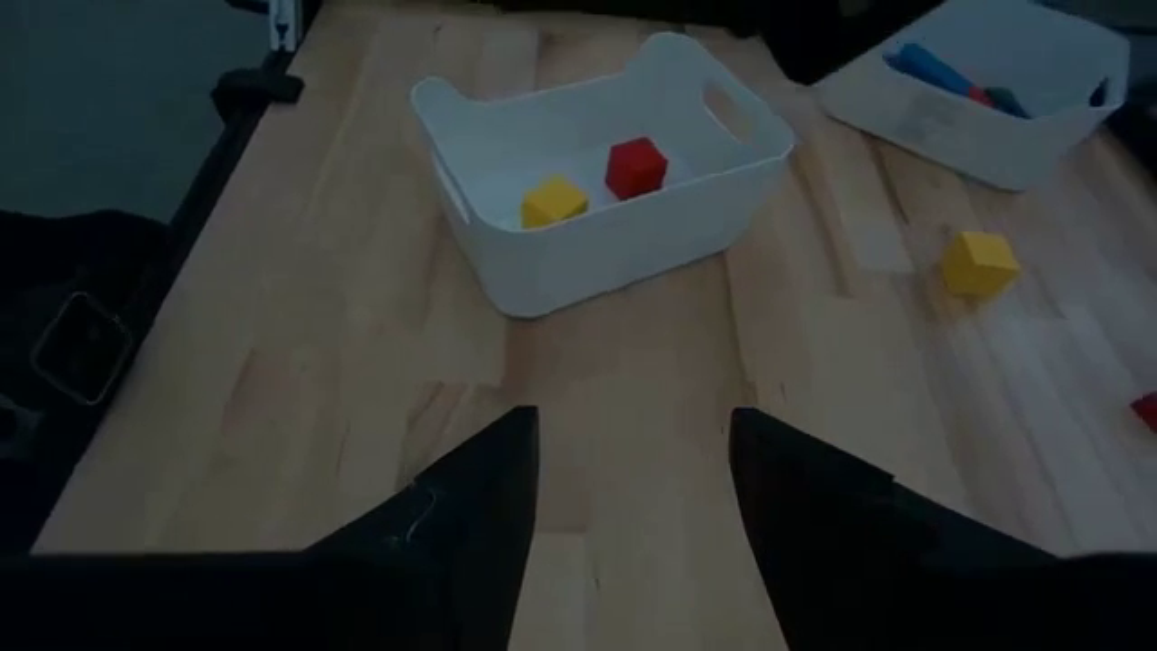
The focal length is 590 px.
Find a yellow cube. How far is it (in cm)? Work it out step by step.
Pixel: (978, 264)
Endpoints: (980, 232), (980, 297)
Span in the image = 297 - 232 = 65 px
Real span ≈ 4.3 cm
Depth = focal length × real span / span in the image = 590 × 4.3 / 65 = 39.0 cm
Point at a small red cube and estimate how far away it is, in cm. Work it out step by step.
Pixel: (637, 165)
Endpoints: (606, 176), (664, 158)
Span in the image = √((664 - 606)² + (176 - 158)²) = 61 px
Real span ≈ 4.2 cm
Depth = focal length × real span / span in the image = 590 × 4.2 / 61 = 40.6 cm
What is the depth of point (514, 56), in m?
0.507
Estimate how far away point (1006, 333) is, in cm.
37.7
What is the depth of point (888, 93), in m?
0.458
